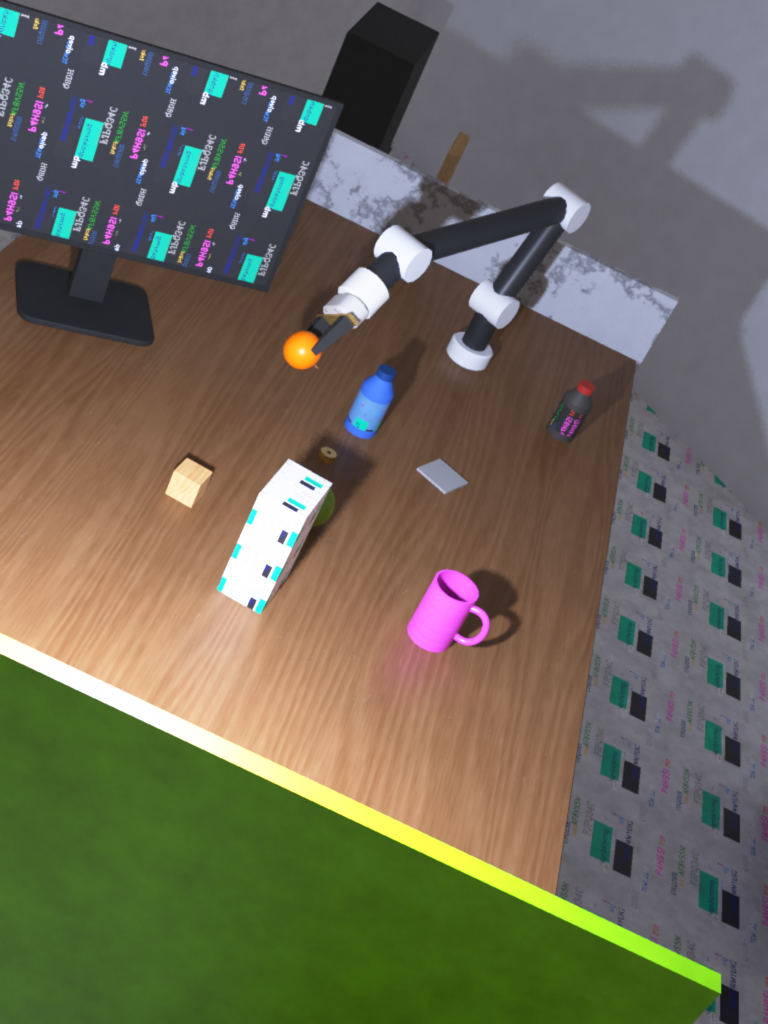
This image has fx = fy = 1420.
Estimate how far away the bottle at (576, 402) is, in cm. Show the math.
Real size ≈ 12.0 cm
Endpoints: (555, 438), (589, 382)
Apparent size = √((589 − 555)² + (438 − 382)²) = 66 px
Depth = focal length × real size ÷ apparent size = 1420 × 12.0 ÷ 66 = 258.2 cm
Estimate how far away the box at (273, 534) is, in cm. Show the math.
Real size ≈ 19.8 cm
Endpoints: (241, 602), (305, 469)
Apparent size = √((305 − 241)² + (602 − 469)²) = 148 px
Depth = focal length × real size ÷ apparent size = 1420 × 19.8 ÷ 148 = 190.0 cm
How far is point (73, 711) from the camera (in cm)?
115.9
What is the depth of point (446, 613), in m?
1.94
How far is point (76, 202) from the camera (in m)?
2.17
